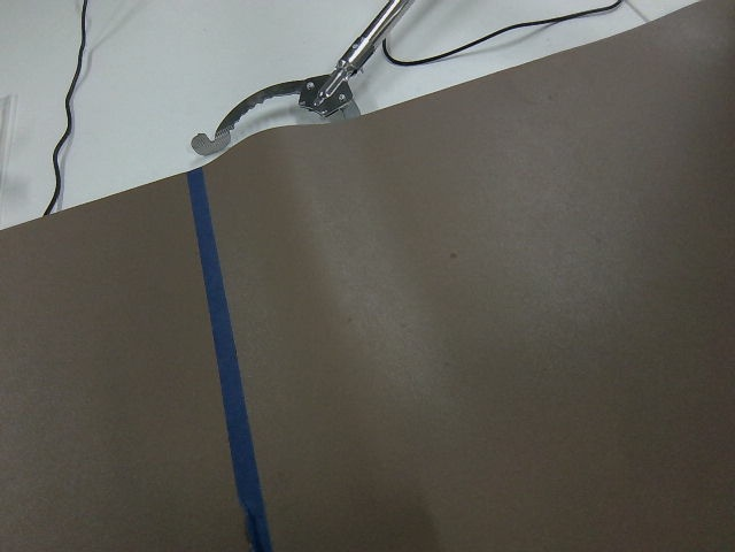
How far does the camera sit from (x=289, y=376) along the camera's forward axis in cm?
24.7

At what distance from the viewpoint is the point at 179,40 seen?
57.8cm

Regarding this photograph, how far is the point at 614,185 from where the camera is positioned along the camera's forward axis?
10.93 inches

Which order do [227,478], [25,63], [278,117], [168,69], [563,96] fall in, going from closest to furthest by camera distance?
[227,478], [563,96], [278,117], [168,69], [25,63]

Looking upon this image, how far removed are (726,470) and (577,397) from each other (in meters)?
0.058

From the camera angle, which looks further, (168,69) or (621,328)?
(168,69)

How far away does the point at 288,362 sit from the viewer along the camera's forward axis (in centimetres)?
25.1

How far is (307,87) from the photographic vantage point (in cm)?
47.5

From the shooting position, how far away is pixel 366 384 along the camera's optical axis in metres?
0.240

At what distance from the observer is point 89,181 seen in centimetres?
48.8

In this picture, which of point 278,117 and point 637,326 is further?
point 278,117

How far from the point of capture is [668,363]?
8.93 inches

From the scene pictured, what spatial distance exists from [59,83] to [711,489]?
654 millimetres

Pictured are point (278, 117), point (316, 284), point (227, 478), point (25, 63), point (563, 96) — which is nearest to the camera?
point (227, 478)

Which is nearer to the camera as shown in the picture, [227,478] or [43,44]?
[227,478]

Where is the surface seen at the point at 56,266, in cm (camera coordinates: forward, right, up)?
(30.1, -17.6, 0.7)

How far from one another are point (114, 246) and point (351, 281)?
0.463 ft

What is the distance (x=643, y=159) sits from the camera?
0.933ft

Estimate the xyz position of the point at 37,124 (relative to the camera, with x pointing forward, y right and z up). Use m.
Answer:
(0.537, -0.334, 0.156)

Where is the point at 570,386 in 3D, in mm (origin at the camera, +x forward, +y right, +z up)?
(228, 86, -46)

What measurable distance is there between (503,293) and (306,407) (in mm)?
106

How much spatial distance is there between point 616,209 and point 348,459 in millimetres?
179

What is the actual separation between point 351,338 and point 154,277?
0.383 ft
